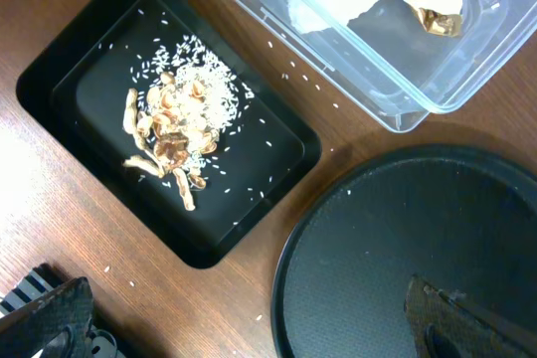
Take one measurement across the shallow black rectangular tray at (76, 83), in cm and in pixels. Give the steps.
True size: about 27.6 cm
Edge pixels: (70, 22), (267, 211)
Size in the image = sqrt((267 - 70)^2 + (211 - 22)^2) = 273 px
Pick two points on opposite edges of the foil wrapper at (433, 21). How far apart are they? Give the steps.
True size: about 4.3 cm
Edge pixels: (417, 18), (461, 27)
Size in the image = sqrt((461 - 417)^2 + (27 - 18)^2) = 45 px
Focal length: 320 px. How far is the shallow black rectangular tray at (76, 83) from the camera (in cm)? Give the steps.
Distance from the camera = focal length * true size / size in the image = 320 * 27.6 / 273 = 32.4 cm
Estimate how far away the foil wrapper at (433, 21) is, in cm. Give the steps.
Distance from the camera = focal length * true size / size in the image = 320 * 4.3 / 45 = 30.6 cm
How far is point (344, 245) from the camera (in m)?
0.370
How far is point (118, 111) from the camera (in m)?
0.357
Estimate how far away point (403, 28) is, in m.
0.355
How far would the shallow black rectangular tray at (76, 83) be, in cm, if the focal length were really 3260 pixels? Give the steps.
Distance from the camera = focal length * true size / size in the image = 3260 * 27.6 / 273 = 329.6 cm
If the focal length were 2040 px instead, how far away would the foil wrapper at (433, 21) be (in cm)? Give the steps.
Distance from the camera = focal length * true size / size in the image = 2040 * 4.3 / 45 = 194.9 cm
